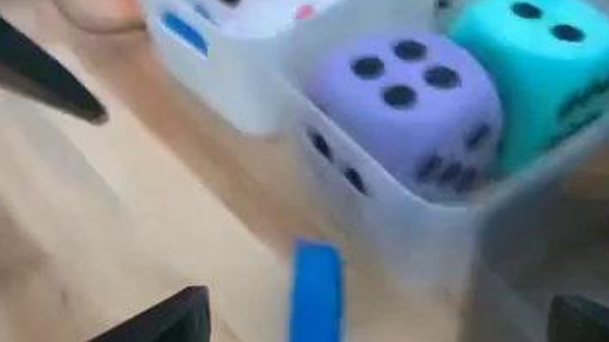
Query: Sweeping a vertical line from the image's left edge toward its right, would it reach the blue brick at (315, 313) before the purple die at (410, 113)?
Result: Yes.
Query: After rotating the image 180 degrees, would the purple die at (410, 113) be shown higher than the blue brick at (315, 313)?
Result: No.
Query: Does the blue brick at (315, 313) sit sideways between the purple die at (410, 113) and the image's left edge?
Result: Yes.
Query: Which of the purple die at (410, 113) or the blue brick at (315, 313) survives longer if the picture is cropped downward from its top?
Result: The blue brick.
